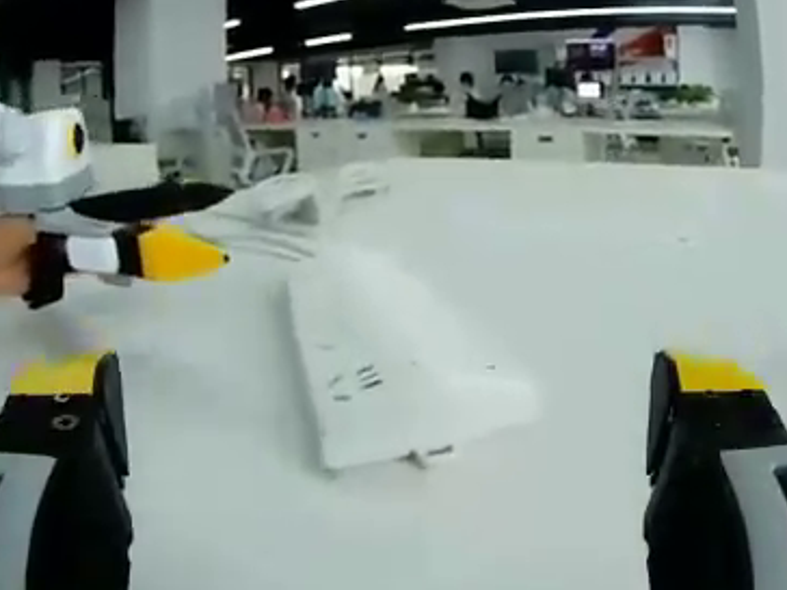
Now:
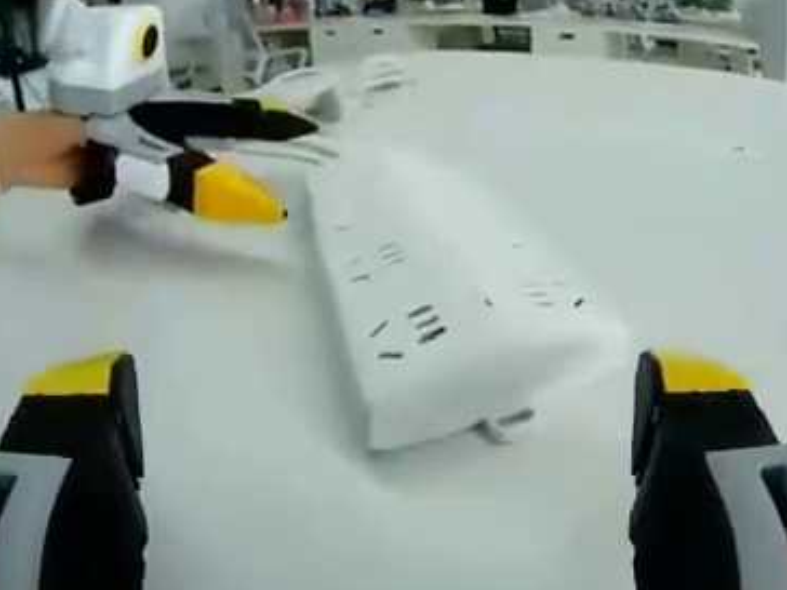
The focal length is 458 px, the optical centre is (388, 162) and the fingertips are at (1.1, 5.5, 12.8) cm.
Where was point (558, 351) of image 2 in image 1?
[473, 402]
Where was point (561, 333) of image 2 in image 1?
[476, 389]
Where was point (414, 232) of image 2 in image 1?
[368, 315]
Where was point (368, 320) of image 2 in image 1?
[327, 375]
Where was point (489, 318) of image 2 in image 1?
[417, 375]
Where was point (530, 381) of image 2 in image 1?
[451, 423]
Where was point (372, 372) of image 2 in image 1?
[328, 410]
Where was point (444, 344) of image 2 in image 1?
[380, 392]
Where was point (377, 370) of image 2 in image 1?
[331, 409]
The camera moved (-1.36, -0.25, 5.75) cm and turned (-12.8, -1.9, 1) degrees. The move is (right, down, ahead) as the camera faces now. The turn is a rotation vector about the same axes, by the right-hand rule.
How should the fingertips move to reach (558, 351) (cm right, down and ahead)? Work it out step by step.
Match in image 1: (473, 402)
Lens distortion: too large to triangulate
Depth by eye ≈ 14.1 cm
Right of the camera ≈ 5.9 cm
Down from the camera ≈ 6.6 cm
Offset = (right, down, depth) - fingertips = (5.9, 6.6, 14.1) - (1.1, 5.5, 12.8) = (4.8, 1.1, 1.3) cm
If I closed now, would that point be between the fingertips? maybe
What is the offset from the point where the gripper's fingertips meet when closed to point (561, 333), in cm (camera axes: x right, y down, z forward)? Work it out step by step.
Match in image 1: (476, 389)
Lens distortion: too large to triangulate
Depth by eye ≈ 14.4 cm
Right of the camera ≈ 6.1 cm
Down from the camera ≈ 6.0 cm
Offset = (right, down, depth) - fingertips = (6.1, 6.0, 14.4) - (1.1, 5.5, 12.8) = (5.0, 0.5, 1.6) cm
If I closed now, would that point be between the fingertips? no
